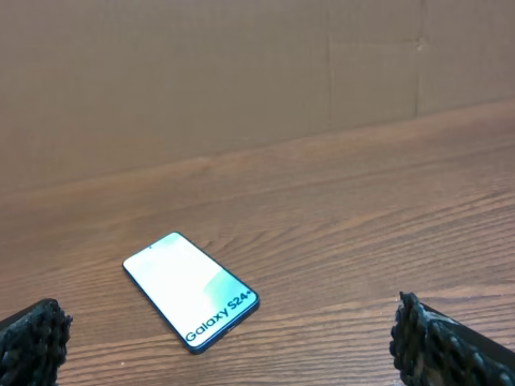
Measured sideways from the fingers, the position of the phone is 27 mm left.
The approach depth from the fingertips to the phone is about 172 mm.
